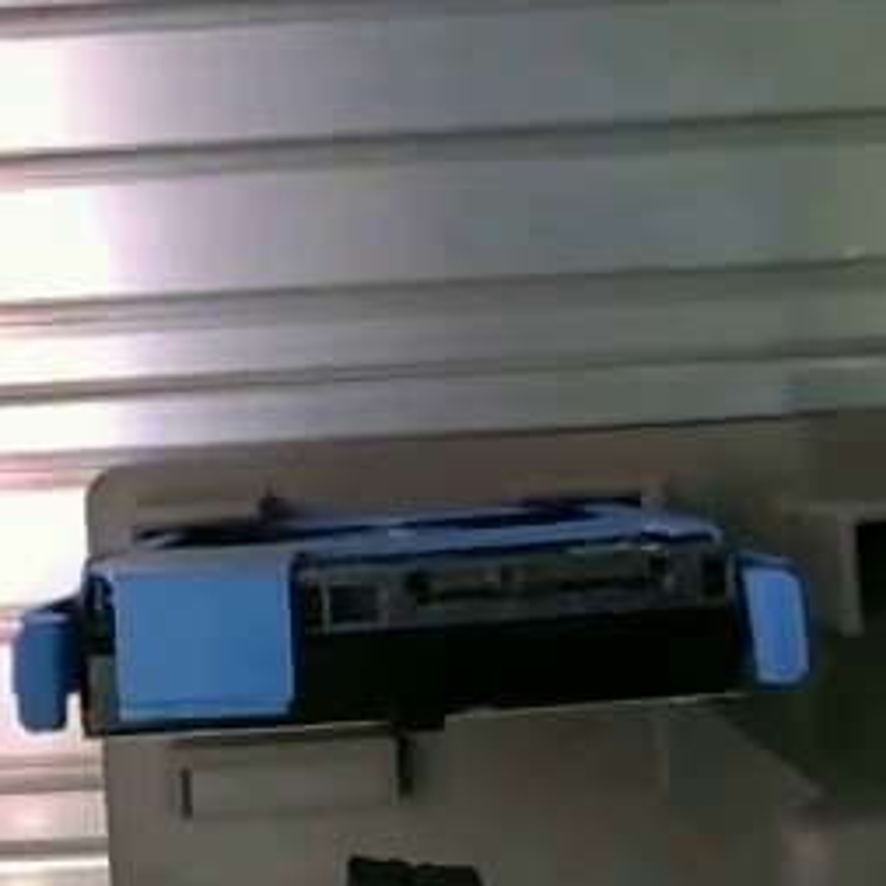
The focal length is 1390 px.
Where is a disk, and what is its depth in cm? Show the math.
Pixel: (404, 625)
Opposite edges: (18, 627), (802, 616)
Size in the image = sqrt((802 - 18)**2 + (627 - 616)**2) = 784 px
True size ~ 11.2 cm
Distance = focal length * true size / size in the image = 1390 * 11.2 / 784 = 19.9 cm
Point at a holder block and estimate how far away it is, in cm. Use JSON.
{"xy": [618, 866], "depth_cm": 35.2}
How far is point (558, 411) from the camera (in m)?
0.363
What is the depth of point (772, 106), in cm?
36.5
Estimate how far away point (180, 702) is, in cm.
20.3
